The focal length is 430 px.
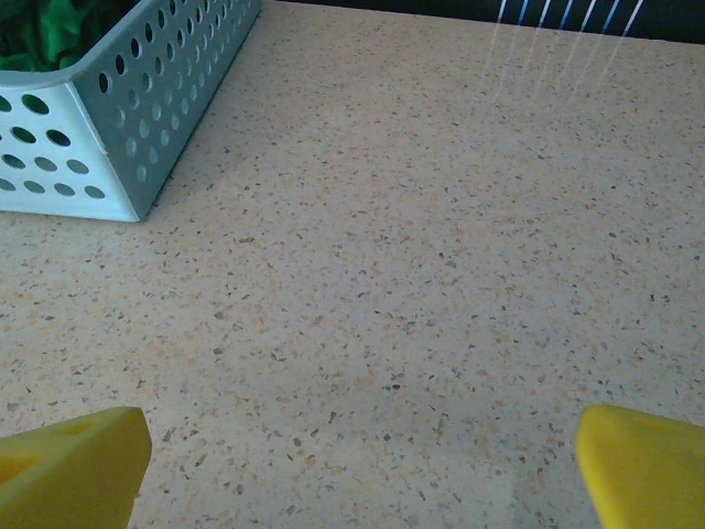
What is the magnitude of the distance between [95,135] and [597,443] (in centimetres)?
19.7

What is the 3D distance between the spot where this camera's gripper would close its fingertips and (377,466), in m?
0.070

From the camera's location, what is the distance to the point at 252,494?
146 millimetres

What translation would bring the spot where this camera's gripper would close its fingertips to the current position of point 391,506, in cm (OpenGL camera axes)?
(1.1, -4.6, -5.2)

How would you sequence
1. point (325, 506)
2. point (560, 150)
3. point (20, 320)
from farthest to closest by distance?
1. point (560, 150)
2. point (20, 320)
3. point (325, 506)

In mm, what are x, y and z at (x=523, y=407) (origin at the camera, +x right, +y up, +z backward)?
(66, -54, -167)

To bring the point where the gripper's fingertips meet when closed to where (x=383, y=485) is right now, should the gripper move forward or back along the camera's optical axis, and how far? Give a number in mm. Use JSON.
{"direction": "forward", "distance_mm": 56}

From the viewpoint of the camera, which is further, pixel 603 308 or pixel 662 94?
pixel 662 94

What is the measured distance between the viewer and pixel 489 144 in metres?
0.267

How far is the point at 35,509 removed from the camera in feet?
0.210

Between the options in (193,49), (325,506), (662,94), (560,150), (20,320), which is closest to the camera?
(325,506)

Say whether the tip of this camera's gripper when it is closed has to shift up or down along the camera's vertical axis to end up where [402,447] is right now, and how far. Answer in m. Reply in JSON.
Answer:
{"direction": "down", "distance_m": 0.031}

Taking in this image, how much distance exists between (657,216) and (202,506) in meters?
0.257

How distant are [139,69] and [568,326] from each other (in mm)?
223

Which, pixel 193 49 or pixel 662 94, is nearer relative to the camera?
pixel 193 49

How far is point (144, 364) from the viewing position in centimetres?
17.4

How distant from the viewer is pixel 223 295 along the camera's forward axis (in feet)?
0.640

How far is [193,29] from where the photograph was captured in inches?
9.49

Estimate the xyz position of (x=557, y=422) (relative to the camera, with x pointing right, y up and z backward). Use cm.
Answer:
(7.8, -5.9, -16.3)

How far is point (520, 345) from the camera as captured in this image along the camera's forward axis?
0.183 meters

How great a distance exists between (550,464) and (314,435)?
8.6 cm

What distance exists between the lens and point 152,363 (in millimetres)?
174

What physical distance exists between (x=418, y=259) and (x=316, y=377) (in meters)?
0.076

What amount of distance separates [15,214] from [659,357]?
31.6 cm

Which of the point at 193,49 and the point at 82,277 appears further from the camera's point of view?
the point at 193,49

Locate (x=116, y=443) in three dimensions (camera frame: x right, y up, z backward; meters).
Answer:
(-0.047, -0.034, -0.083)

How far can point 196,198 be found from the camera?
233 mm
